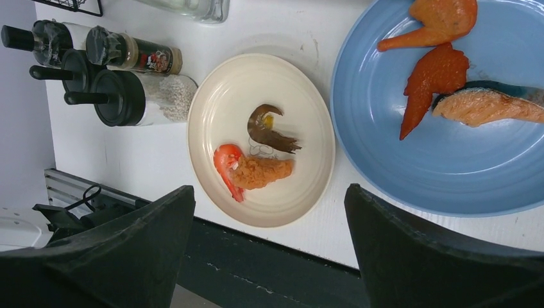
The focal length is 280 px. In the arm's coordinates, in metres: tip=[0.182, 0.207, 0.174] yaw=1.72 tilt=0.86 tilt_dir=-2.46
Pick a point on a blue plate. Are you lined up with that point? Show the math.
Blue plate: at (461, 170)
Where the gripper would land, going straight down: (343, 154)
Error right in the image ≈ 0.097 m
Error up in the image ≈ -0.009 m
Image right, in the arm's axes = (cos(yaw), sin(yaw)) = (cos(1.72), sin(1.72)) = (-0.149, 0.989)
Image up, in the arm's axes = (-sin(yaw), cos(yaw)) = (-0.989, -0.149)
Move = error right × image right + error up × image up = 0.097 × (-0.149, 0.989) + (-0.009) × (-0.989, -0.149) = (-0.006, 0.097) m
New position = tip + move = (0.182, 0.207) + (-0.006, 0.097) = (0.176, 0.304) m
Length of the move = √((-0.006)² + 0.097²) = 0.097 m
Lined up (within 0.02 m)? 0.097 ≥ 0.02, so no
